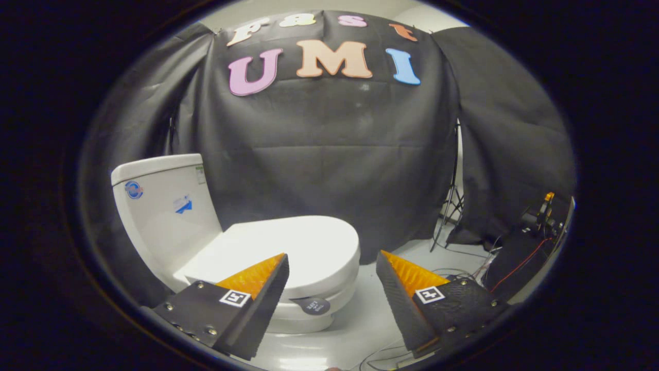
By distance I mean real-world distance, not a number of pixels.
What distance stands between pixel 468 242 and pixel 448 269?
0.324 m

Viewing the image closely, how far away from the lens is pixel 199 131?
71.9cm

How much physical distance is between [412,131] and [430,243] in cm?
68.7

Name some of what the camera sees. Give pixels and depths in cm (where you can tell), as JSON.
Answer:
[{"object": "tripod", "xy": [453, 196], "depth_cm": 95.6}, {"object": "toilet lid", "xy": [288, 245]}]

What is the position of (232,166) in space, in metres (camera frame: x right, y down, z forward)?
(-0.566, -0.167, 0.816)

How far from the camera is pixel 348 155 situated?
84.0 cm

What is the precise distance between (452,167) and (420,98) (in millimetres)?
544

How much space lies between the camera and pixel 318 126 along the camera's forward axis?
79.8cm

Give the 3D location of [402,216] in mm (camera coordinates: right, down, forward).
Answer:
(404, 163, 919)

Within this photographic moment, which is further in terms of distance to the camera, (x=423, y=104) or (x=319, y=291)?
(x=423, y=104)

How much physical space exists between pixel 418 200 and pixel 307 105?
87.6 cm

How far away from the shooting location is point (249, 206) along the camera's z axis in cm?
87.3

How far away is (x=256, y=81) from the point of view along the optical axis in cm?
69.6

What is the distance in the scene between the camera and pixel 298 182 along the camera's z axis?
85.6 centimetres

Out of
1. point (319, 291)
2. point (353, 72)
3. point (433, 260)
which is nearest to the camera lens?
point (319, 291)

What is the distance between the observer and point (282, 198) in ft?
2.870

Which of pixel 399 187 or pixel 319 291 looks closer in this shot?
pixel 319 291

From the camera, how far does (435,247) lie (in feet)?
2.198
